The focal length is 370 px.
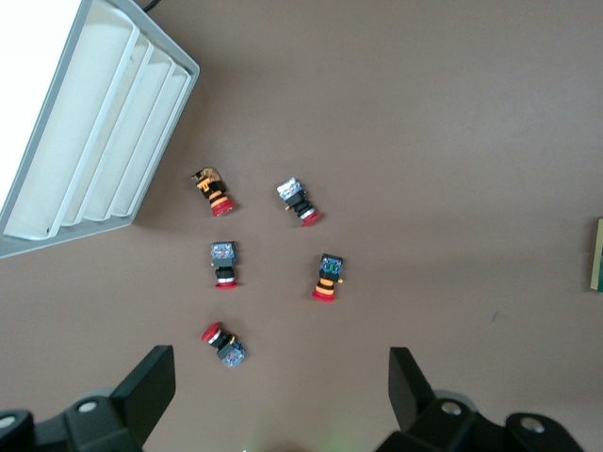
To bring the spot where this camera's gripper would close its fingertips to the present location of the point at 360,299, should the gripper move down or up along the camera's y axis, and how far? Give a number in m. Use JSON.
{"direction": "down", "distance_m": 0.059}

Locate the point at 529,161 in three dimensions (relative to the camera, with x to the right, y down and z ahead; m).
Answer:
(0.369, -0.113, 0.596)

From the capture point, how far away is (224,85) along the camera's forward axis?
58.7cm

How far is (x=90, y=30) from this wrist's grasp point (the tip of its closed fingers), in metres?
0.353

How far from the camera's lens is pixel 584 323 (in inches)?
24.93

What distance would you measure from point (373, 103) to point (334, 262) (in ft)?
0.869

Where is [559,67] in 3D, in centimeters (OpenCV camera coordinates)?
(40.4, -25.8, 57.4)

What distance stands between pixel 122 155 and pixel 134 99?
0.081 meters

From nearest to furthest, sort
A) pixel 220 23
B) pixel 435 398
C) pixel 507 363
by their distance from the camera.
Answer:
pixel 435 398, pixel 220 23, pixel 507 363

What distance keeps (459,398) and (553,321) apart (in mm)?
214

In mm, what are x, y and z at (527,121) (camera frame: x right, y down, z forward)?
(361, -176, 587)

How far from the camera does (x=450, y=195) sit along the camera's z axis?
606 millimetres

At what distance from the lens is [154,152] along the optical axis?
58.1 cm

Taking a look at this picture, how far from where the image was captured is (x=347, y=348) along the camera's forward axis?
0.646 metres

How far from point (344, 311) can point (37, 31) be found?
21.30 inches

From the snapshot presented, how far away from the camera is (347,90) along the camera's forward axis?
23.01 inches

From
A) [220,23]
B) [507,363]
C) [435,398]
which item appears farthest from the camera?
[507,363]

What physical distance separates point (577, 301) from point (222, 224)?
626 millimetres

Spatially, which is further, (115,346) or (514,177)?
(115,346)

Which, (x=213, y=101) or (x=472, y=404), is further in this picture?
(x=472, y=404)

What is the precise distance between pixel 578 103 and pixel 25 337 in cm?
102.8

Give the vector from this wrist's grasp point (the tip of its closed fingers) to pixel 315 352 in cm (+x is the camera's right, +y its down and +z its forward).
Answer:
(2.9, 15.6, 48.4)

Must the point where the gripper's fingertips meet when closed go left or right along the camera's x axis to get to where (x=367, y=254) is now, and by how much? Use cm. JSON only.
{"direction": "right", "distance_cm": 11.8}

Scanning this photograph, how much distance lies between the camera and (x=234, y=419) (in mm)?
670

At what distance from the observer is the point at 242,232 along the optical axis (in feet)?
2.035

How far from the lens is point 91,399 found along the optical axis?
111 millimetres

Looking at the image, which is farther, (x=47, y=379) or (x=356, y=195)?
(x=47, y=379)
